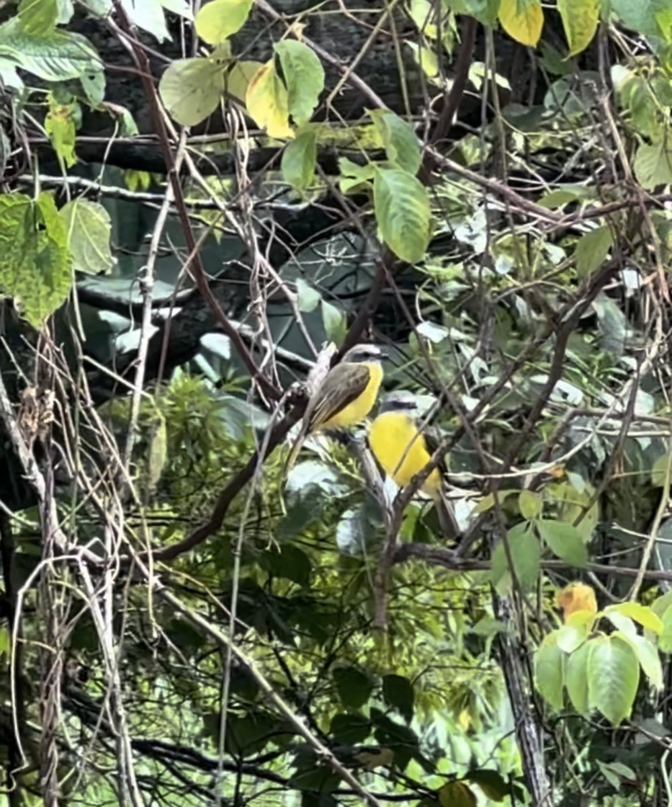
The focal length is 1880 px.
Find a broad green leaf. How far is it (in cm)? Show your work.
Location: (402, 213)
Opposite edges: (390, 168), (414, 262)
Size in the image = sqrt((414 - 390)**2 + (262 - 168)**2) = 97 px
Actual size ~ 7.7 cm
Depth = focal length * actual size / size in the image = 1880 * 7.7 / 97 = 149.2 cm
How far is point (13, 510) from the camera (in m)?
2.30
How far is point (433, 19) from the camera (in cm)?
177.1
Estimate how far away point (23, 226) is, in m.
1.47
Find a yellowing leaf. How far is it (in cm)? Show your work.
Location: (269, 101)
Opposite edges: (259, 68), (278, 137)
Size in the image = sqrt((278 - 259)**2 + (137 - 68)**2) = 72 px
Actual size ~ 6.0 cm
Depth = focal length * actual size / size in the image = 1880 * 6.0 / 72 = 156.7 cm
